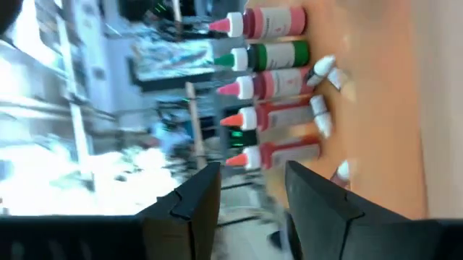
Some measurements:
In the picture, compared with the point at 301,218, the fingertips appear higher.
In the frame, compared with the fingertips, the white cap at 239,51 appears higher.
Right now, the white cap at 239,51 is 8 inches from the gripper tips.
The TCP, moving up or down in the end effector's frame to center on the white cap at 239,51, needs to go 2 inches up.
